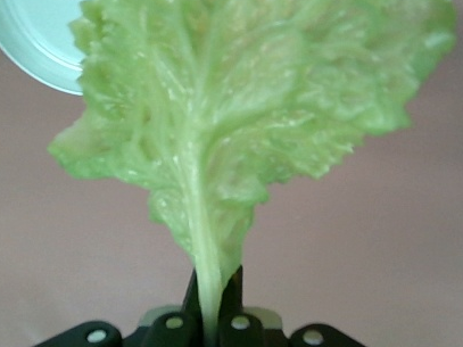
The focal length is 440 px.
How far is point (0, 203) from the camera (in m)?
0.56
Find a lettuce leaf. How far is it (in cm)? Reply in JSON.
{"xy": [265, 23], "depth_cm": 11.5}
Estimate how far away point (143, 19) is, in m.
0.12
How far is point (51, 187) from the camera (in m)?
0.53
